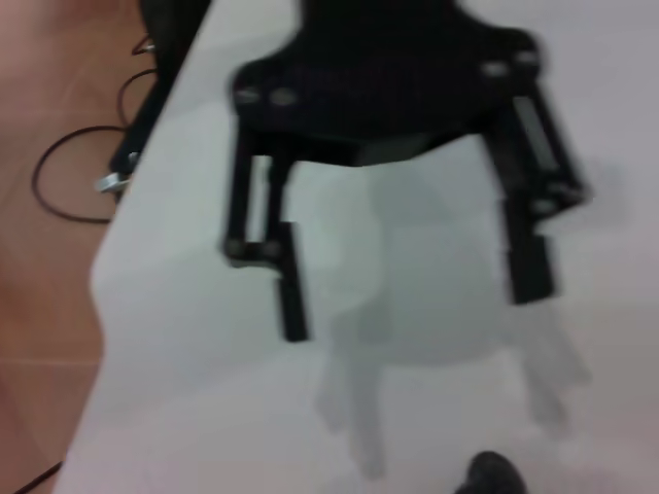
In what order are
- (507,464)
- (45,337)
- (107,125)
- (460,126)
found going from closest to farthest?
(460,126) < (507,464) < (45,337) < (107,125)

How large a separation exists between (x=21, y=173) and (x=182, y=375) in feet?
5.190

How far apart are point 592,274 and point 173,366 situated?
0.197 metres

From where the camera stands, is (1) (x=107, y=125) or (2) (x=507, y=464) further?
(1) (x=107, y=125)

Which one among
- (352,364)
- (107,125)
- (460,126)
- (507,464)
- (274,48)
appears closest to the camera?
(460,126)

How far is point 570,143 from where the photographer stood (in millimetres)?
356

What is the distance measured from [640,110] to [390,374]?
0.763 ft

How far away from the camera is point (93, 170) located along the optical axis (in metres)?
1.620

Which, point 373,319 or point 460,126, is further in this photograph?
point 373,319

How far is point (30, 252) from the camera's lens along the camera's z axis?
1459mm

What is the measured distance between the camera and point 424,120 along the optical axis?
17.7cm

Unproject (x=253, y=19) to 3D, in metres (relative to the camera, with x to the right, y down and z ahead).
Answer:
(-0.060, -0.167, 0.456)

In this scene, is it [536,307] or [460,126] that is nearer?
[460,126]

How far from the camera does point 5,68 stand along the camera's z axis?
1.956 m

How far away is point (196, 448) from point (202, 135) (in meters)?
0.195

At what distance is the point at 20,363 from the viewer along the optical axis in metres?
1.268

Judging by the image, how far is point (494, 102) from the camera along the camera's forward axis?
0.597 feet

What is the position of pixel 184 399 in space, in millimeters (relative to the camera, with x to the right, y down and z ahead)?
(-63, 63, 262)

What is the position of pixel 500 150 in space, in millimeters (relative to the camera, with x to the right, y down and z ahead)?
(51, -30, 194)

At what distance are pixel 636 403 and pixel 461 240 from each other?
0.106 m

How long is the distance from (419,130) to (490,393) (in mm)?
131

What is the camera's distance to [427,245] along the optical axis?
1.022 ft

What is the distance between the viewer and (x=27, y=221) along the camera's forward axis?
5.002 feet
